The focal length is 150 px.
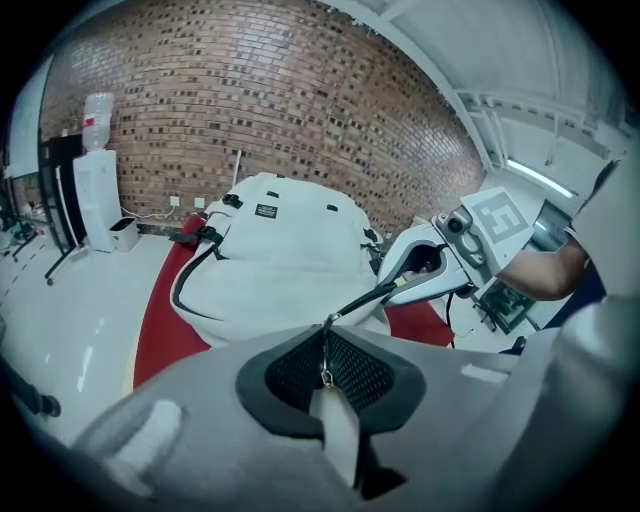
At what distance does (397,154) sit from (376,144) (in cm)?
30.5

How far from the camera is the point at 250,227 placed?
270mm

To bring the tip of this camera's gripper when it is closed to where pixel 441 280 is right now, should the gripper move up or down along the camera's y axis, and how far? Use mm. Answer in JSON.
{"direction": "up", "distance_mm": 21}

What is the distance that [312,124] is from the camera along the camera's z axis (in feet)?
3.339

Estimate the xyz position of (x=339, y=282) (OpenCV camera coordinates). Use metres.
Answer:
(0.028, 0.051, 0.242)

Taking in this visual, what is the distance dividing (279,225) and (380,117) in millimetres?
1583

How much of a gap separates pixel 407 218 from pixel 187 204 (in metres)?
2.628

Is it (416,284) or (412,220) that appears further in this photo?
(412,220)

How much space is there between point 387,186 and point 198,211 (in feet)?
6.503

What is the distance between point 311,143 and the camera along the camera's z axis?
111.6cm

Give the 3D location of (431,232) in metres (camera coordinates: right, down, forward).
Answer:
(0.140, -0.025, 0.169)

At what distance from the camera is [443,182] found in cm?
179.2

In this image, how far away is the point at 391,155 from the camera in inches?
53.66

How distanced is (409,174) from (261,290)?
203.9cm

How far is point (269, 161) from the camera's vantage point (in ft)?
3.630

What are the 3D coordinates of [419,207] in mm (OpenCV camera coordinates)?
(1418, -646, 1941)

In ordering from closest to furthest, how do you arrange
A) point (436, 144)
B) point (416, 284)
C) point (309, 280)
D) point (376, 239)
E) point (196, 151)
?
point (416, 284), point (309, 280), point (376, 239), point (196, 151), point (436, 144)

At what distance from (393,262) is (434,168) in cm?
231.3

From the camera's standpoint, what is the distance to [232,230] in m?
0.259

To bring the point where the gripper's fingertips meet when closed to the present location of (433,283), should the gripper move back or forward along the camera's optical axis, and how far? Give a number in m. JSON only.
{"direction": "forward", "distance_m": 0.035}

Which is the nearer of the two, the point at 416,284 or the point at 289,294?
the point at 416,284

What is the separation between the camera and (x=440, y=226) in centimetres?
16.4

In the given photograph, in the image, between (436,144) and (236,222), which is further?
(436,144)

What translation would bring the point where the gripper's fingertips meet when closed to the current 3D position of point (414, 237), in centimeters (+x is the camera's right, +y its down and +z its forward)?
(10.8, -7.1, 6.3)

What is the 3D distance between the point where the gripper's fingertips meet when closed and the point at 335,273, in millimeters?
147

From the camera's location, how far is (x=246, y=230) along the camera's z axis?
10.40 inches

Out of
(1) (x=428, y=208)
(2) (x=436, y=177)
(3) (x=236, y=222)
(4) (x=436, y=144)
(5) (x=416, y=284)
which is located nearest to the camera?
(5) (x=416, y=284)
